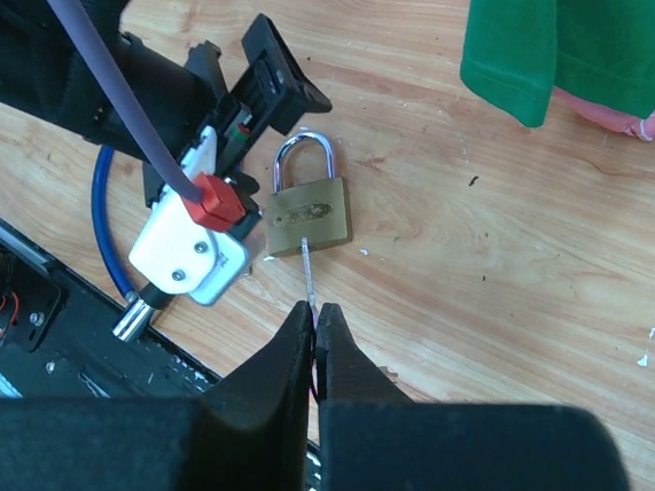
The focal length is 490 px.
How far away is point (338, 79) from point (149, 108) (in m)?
0.208

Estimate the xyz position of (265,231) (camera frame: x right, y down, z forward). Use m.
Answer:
(-0.050, -0.012, 0.405)

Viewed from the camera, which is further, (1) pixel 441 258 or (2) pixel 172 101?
(1) pixel 441 258

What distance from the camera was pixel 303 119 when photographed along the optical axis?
421 millimetres

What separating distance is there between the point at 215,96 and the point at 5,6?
0.095m

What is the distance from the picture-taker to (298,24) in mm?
451

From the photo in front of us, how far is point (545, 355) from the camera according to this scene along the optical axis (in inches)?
11.68

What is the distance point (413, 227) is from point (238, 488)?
12.37 inches

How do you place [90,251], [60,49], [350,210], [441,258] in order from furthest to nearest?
[90,251] → [350,210] → [441,258] → [60,49]

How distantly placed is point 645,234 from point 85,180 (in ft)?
1.657

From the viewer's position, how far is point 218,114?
0.819 ft

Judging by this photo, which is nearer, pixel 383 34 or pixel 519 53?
pixel 519 53

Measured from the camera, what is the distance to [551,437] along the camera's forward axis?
0.105 feet

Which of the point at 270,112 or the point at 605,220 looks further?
the point at 605,220

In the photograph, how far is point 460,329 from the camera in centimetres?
32.2

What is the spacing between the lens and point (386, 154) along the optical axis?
37.9 cm

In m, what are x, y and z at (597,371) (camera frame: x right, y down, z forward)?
(0.159, 0.074, 0.283)

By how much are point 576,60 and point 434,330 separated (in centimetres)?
18.2

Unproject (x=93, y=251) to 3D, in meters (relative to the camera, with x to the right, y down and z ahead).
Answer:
(-0.230, 0.006, 0.489)

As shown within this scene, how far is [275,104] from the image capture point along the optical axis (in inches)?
9.54

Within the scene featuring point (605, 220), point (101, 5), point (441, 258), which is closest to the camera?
point (101, 5)

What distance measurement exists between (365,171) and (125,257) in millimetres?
245

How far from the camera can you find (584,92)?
9.90 inches
